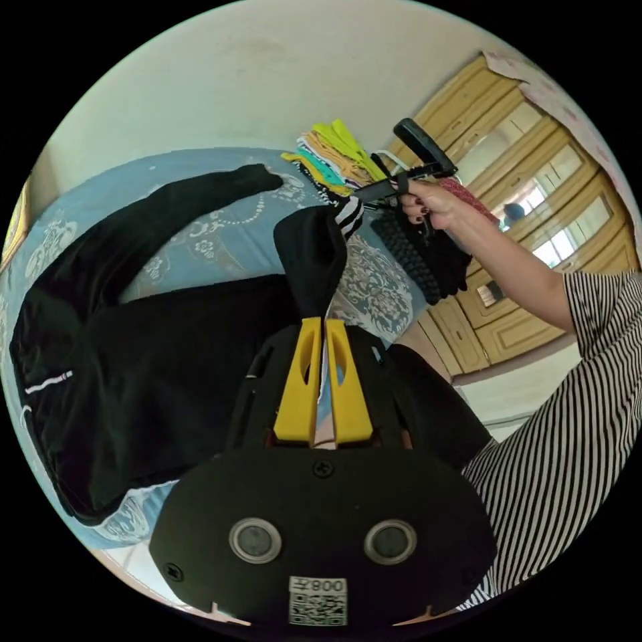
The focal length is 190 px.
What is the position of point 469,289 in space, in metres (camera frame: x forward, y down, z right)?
(1.555, -0.385, 1.484)

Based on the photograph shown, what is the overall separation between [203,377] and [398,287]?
2.561 feet

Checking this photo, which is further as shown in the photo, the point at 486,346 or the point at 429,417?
the point at 486,346

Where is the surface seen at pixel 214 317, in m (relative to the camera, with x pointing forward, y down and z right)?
(0.367, -0.021, -0.237)

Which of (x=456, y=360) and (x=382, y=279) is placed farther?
(x=456, y=360)

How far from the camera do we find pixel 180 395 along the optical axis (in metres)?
0.279

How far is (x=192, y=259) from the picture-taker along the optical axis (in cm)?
42.3

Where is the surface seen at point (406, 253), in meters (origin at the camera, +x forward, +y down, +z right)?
(0.856, -0.369, 0.414)

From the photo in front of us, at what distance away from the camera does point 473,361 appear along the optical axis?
188.7cm

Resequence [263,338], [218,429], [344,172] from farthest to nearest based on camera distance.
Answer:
[344,172] > [263,338] > [218,429]

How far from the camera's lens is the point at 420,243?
2.646 feet

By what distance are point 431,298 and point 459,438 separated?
0.679 meters

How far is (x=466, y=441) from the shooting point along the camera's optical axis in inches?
15.04

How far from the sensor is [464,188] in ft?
2.779

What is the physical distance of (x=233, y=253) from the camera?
488mm

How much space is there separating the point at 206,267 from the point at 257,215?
0.974 feet

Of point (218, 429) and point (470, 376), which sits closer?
point (218, 429)

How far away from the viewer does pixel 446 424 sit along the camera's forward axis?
427 millimetres

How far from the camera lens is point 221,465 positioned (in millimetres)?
46

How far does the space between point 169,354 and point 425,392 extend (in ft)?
2.172

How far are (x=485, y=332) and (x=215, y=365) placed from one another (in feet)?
7.811

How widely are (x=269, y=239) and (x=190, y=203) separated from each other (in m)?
0.309

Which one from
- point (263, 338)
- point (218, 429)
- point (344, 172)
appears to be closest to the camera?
point (218, 429)
